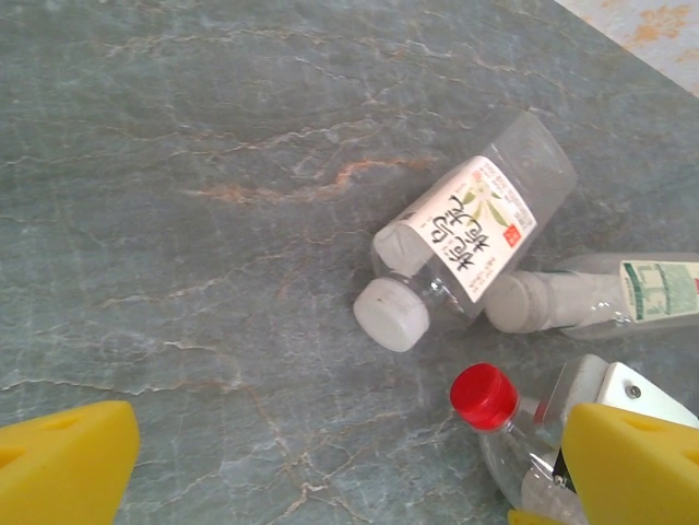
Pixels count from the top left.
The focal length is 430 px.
In an image editor, if I drag the white label at (474, 221) horizontally until it overlaps the gripper, which direction, left or right, do I drag?
left
To decrease the gap between the red label at (513, 235) and the green-and-white label at (661, 289) by moving only the red label at (513, 235), do I sweep it left or right in the image?
right
If a robot sorting these two by position mixed up its rule and ordered them right-to-left instead of left-to-right, which comes first, the green-and-white label at (661, 289) or the red cap at (484, 396)?
the green-and-white label
Hit the white label at (474, 221) from its left side, as seen in the image: would it move toward the picture's middle?
no
